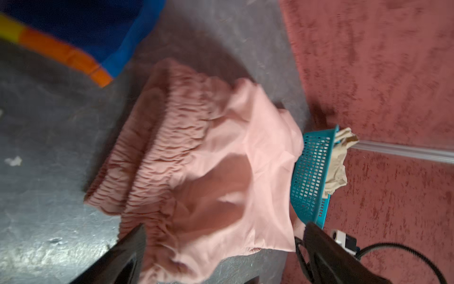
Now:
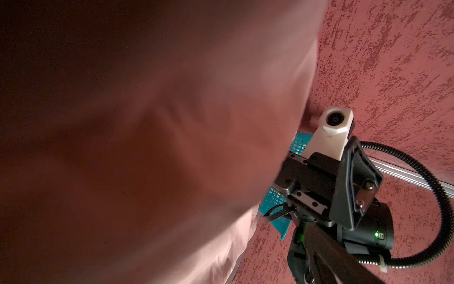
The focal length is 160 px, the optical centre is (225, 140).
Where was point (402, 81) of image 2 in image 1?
[389, 64]
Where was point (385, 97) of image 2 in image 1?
[382, 81]
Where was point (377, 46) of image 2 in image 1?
[350, 44]
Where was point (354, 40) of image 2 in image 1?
[329, 44]
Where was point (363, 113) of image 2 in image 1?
[371, 102]
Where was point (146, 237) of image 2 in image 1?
moved
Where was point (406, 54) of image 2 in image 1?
[377, 42]
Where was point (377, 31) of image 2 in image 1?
[344, 33]
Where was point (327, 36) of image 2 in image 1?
[306, 47]
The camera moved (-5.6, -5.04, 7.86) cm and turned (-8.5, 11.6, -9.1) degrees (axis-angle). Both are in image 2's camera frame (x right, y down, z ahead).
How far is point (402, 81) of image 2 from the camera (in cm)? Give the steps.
Match in image 1: (389, 64)
Lens distortion: small, but non-square pixels can throw off triangulation
Depth by eye ~ 35.9 cm
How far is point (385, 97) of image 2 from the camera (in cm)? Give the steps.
Match in image 1: (382, 81)
Lens distortion: small
With the camera's turn undone = (382, 81) rotated by (8.5, -11.6, 9.1) degrees = (342, 86)
Parallax in x = 342 - 385 = -43 px
Pixels from centre = 342 - 225 = 117 px
Depth = (focal length * move right - pixels from centre * move ahead) / parallax = (160 * (-5.6) - 117 * 7.86) / (-43) = (-896 - 919.62) / (-43) = -1815.62 / (-43) = 42.2 cm
